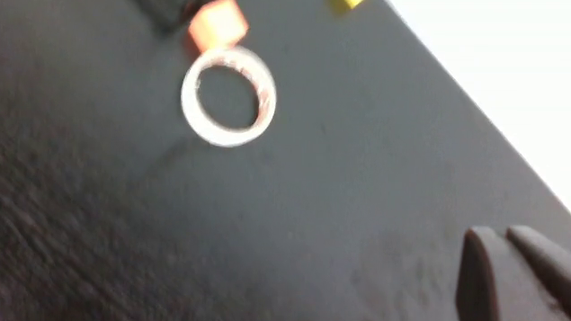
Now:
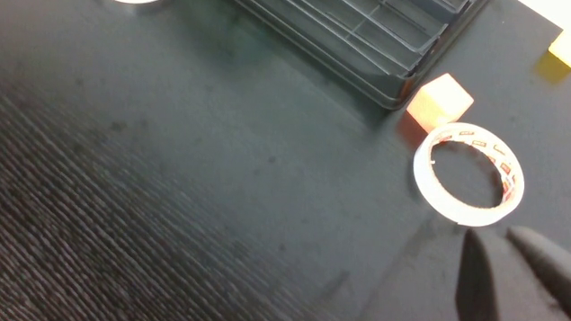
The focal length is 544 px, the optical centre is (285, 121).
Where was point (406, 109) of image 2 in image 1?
[187, 27]
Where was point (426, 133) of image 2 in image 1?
[200, 54]
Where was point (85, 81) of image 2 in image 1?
out of view
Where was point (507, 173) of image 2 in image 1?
[264, 99]
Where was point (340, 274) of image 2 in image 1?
[89, 182]
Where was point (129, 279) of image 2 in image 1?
out of view
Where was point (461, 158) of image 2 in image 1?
[230, 82]
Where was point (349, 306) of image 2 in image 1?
[92, 210]
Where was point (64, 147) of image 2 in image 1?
out of view
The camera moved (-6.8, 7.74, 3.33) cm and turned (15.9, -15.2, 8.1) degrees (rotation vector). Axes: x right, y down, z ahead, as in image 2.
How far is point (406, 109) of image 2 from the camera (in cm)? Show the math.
In image 1: (187, 27)
Lens distortion: small
With the camera's turn undone = (187, 27) rotated by (-15.9, 15.2, -8.1) degrees = (332, 184)
Disparity in y = 184 − 109 = 75 px
Pixels from centre = 184 − 121 = 63 px
Depth = (focal length × move down − pixels from centre × move ahead) / disparity = (544 × 7.74 − 63 × 3.33) / 75 = (4210.56 − 209.79) / 75 = 4000.77 / 75 = 53.3 cm
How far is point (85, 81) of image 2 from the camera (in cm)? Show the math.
In image 1: out of view, so can't triangulate
Estimated depth ≈ 47.2 cm
